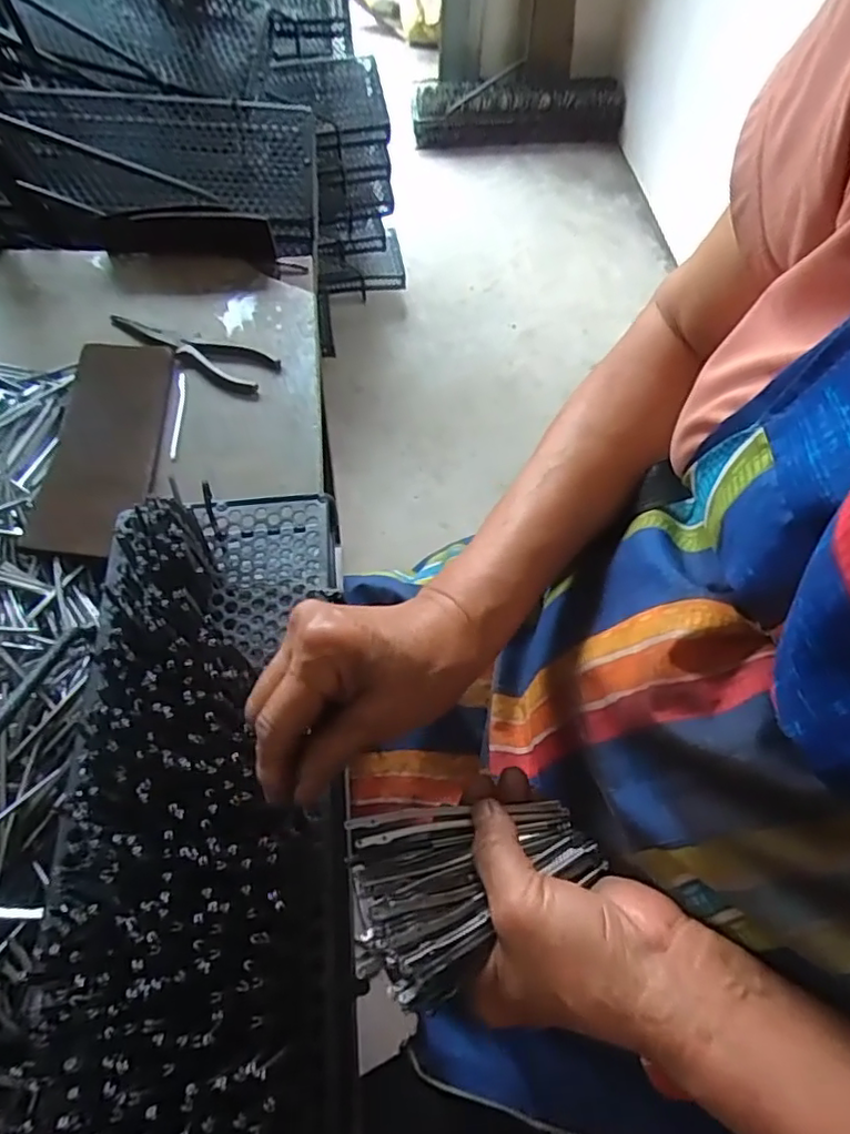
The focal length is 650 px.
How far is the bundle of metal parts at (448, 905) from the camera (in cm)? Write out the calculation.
Opposite edges: (349, 866), (607, 866)
Actual size across the view ≈ 11.5 cm
Apparent size = 607 − 349 = 258 px
Distance = focal length × actual size ÷ apparent size = 650 × 11.5 ÷ 258 = 29.0 cm
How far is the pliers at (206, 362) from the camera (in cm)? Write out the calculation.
Opposite edges: (110, 323), (281, 366)
Actual size across the view ≈ 17.8 cm
Apparent size = √((281 − 110)² + (366 − 323)²) = 176 px
Distance = focal length × actual size ÷ apparent size = 650 × 17.8 ÷ 176 = 65.7 cm
